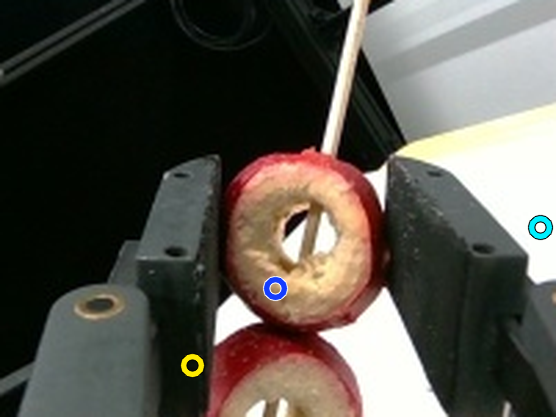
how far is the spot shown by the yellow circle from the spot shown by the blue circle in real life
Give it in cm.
2.5

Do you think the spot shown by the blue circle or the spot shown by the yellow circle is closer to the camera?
spot shown by the yellow circle

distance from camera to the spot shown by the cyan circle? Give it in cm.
36.0

